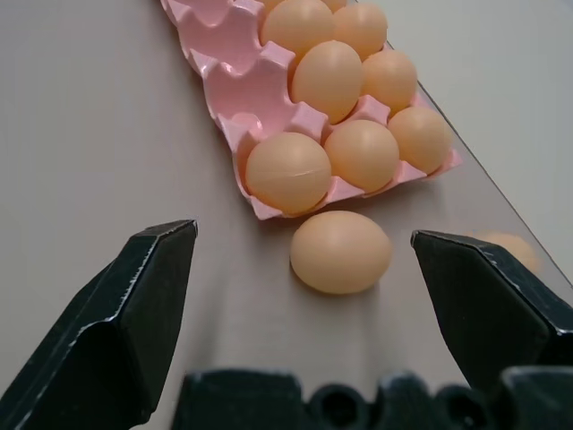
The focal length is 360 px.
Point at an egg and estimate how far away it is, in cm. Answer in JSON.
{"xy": [341, 251], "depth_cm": 15.2}
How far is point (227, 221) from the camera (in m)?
0.176
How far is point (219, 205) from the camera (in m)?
0.180
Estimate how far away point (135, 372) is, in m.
0.061
